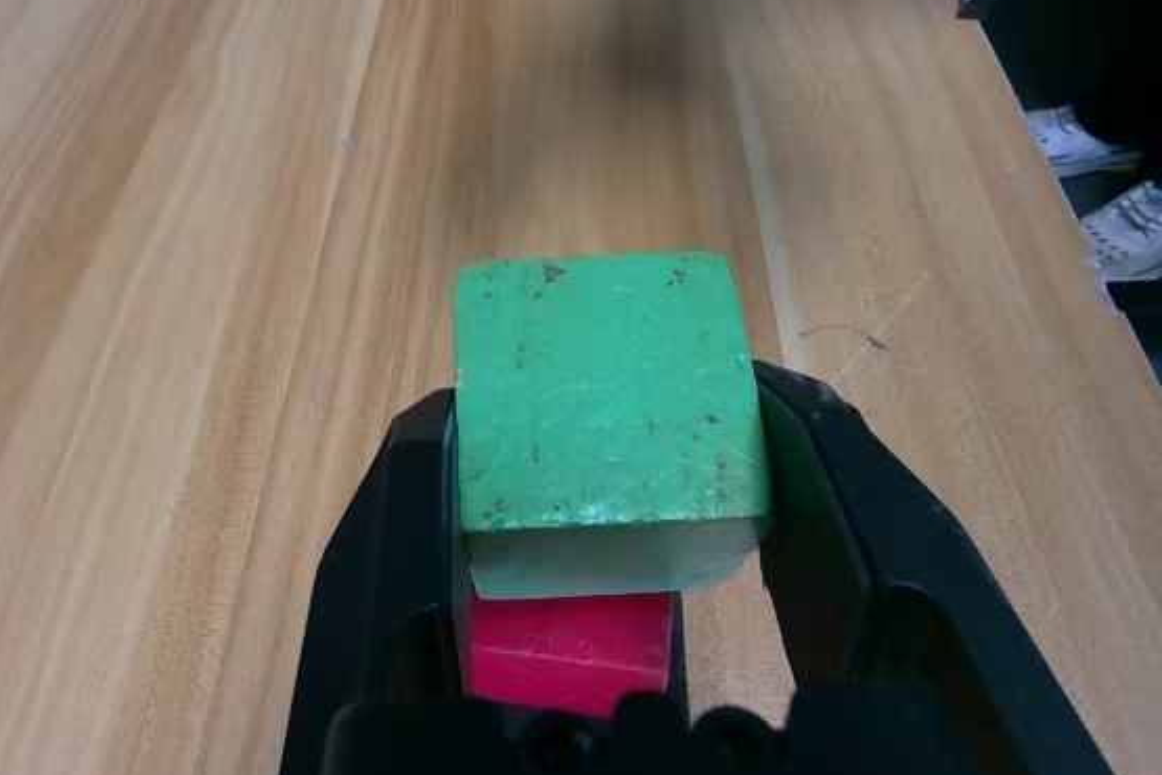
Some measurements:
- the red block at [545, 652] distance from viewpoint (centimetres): 14
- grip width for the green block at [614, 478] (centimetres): 4
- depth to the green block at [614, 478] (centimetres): 11
